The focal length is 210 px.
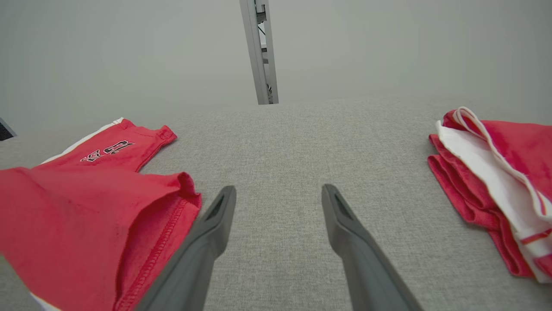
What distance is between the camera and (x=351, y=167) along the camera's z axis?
0.699 ft

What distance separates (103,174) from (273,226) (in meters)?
0.168

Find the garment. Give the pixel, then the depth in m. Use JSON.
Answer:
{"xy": [86, 207], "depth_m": 0.164}

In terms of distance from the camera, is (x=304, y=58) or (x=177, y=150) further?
(x=304, y=58)

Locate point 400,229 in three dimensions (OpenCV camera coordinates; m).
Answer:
(0.093, 0.043, 0.156)

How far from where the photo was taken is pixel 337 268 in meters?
0.140

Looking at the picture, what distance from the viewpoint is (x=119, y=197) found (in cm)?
16.0

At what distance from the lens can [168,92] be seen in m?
0.664

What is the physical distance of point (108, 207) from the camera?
0.157 m

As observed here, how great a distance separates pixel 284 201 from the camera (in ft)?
0.610

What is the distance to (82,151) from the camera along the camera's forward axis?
0.283m

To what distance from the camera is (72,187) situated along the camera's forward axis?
18.1 centimetres

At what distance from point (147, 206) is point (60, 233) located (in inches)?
3.37

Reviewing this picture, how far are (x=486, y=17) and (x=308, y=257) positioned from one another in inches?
29.21

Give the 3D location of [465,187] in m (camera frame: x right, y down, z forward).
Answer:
(0.153, 0.012, 0.167)

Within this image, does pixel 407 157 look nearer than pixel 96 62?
Yes

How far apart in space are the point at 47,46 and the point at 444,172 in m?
0.978

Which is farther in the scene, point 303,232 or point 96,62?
point 96,62
